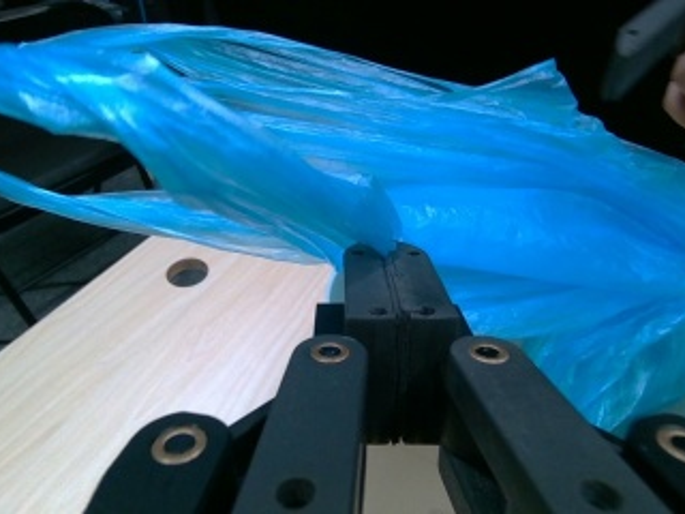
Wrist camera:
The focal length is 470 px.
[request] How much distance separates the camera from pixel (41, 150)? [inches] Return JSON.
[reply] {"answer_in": 42.6}
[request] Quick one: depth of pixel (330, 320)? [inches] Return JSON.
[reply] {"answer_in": 3.6}
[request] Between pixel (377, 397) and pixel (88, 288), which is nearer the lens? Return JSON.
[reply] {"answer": "pixel (377, 397)"}
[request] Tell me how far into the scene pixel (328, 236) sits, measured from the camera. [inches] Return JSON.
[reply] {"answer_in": 5.4}
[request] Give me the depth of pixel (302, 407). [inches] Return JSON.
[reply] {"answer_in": 2.4}
